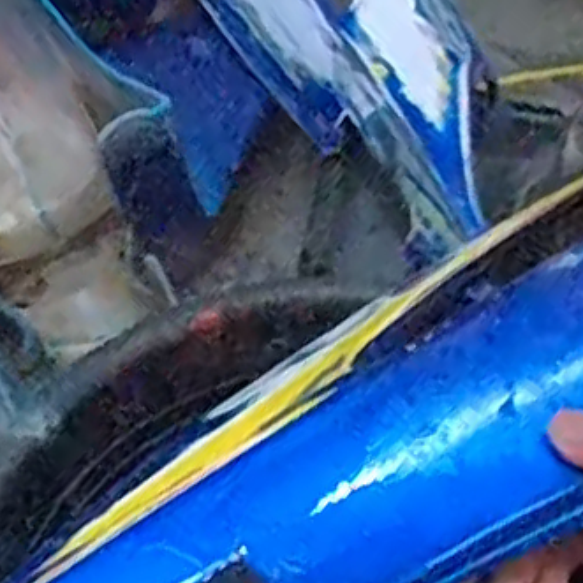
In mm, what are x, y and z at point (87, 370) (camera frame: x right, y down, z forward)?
(-90, 35, 455)

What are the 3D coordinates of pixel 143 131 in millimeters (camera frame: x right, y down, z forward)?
(-90, -97, 634)

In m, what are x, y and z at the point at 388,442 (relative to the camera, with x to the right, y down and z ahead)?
(0.033, 0.052, 0.359)

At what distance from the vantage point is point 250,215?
82.8 centimetres

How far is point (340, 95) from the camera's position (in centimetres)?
75.7

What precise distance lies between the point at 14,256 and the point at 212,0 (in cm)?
30.1

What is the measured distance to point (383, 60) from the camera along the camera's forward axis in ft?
2.448

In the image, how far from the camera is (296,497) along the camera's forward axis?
36.0cm

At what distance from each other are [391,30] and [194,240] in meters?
0.226

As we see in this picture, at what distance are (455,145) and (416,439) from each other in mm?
379

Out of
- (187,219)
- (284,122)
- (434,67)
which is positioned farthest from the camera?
(284,122)

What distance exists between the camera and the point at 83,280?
0.729 metres

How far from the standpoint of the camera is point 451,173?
0.687m

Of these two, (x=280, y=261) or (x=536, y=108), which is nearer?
(x=280, y=261)

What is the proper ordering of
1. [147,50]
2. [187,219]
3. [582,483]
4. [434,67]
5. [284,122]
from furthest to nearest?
[147,50], [284,122], [434,67], [187,219], [582,483]

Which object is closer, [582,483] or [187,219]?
[582,483]

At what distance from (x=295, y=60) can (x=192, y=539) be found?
20.12 inches

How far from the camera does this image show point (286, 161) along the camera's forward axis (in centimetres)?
80.7

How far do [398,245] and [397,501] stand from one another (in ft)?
1.235

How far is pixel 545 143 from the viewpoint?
2.930ft

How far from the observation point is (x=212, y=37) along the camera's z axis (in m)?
0.885

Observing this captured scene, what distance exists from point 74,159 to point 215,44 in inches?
7.78

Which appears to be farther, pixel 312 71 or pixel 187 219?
pixel 312 71
